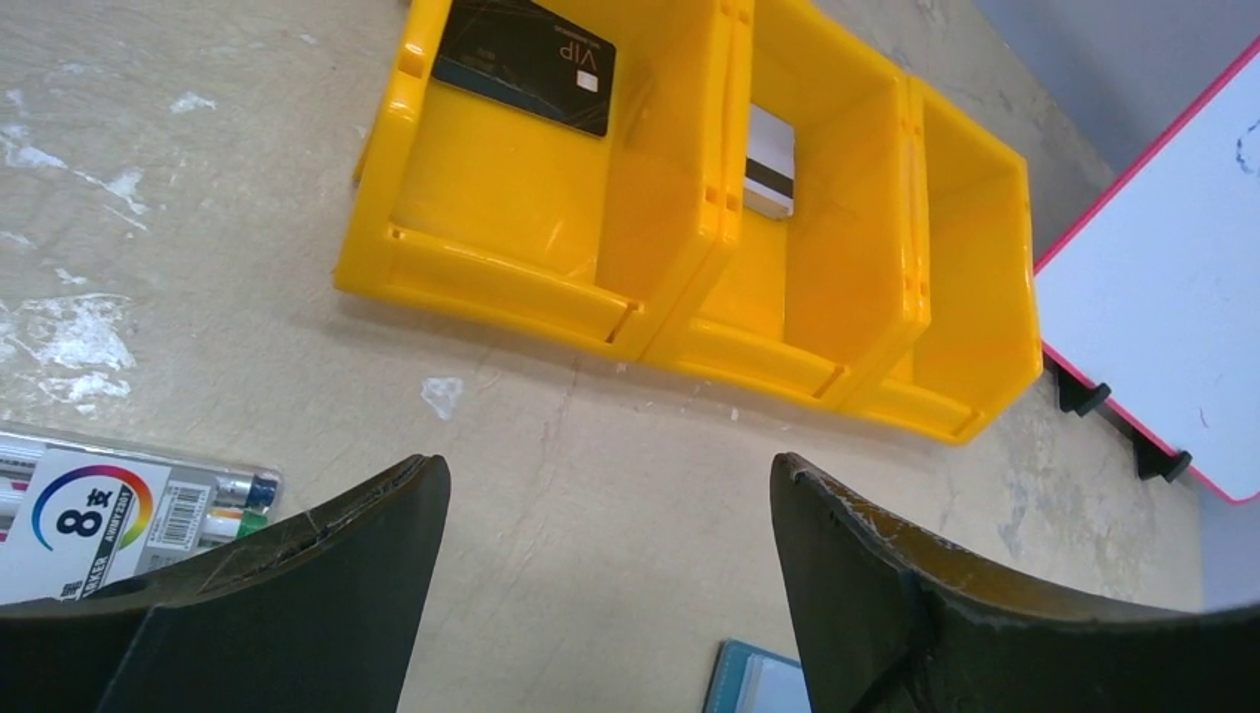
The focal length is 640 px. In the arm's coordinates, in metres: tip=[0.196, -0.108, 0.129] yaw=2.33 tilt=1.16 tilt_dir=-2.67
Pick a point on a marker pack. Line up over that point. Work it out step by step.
Marker pack: pixel (116, 508)
Going straight down, the gripper lands at: (447, 489)
Gap right in the image ≈ -0.098 m
Gap up in the image ≈ -0.009 m
Image right, in the arm's axes = (cos(yaw), sin(yaw)) = (cos(2.33), sin(2.33)) = (-0.688, 0.725)
Image up, in the arm's axes = (-sin(yaw), cos(yaw)) = (-0.725, -0.688)
Move = gap right · image right + gap up · image up = -0.098 · (-0.688, 0.725) + (-0.009) · (-0.725, -0.688) = (0.074, -0.065) m
Target = tip + move = (0.196, -0.108) + (0.074, -0.065) = (0.270, -0.173) m
Distance to move = √(0.074² + (-0.065)²) = 0.098 m
Already lined up (within 0.02 m)? 0.098 ≥ 0.02, so no
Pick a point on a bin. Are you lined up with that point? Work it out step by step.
Bin: pixel (535, 229)
Going straight down, the gripper lands at: (447, 489)
Gap right in the image ≈ 0.030 m
Gap up in the image ≈ 0.114 m
Image right, in the arm's axes = (cos(yaw), sin(yaw)) = (cos(2.33), sin(2.33)) = (-0.688, 0.725)
Image up, in the arm's axes = (-sin(yaw), cos(yaw)) = (-0.725, -0.688)
Move = gap right · image right + gap up · image up = 0.030 · (-0.688, 0.725) + 0.114 · (-0.725, -0.688) = (-0.103, -0.057) m
Target = tip + move = (0.196, -0.108) + (-0.103, -0.057) = (0.093, -0.165) m
Distance to move = √((-0.103)² + (-0.057)²) = 0.118 m
Lined up (within 0.02 m)? 0.118 ≥ 0.02, so no
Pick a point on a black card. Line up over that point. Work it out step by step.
Black card: pixel (517, 55)
Going straight down, the gripper lands at: (447, 489)
Gap right in the image ≈ 0.014 m
Gap up in the image ≈ 0.193 m
Image right, in the arm's axes = (cos(yaw), sin(yaw)) = (cos(2.33), sin(2.33)) = (-0.688, 0.725)
Image up, in the arm's axes = (-sin(yaw), cos(yaw)) = (-0.725, -0.688)
Move = gap right · image right + gap up · image up = 0.014 · (-0.688, 0.725) + 0.193 · (-0.725, -0.688) = (-0.150, -0.123) m
Target = tip + move = (0.196, -0.108) + (-0.150, -0.123) = (0.046, -0.231) m
Distance to move = √((-0.150)² + (-0.123)²) = 0.194 m
Already lined up (within 0.02 m)? 0.194 ≥ 0.02, so no
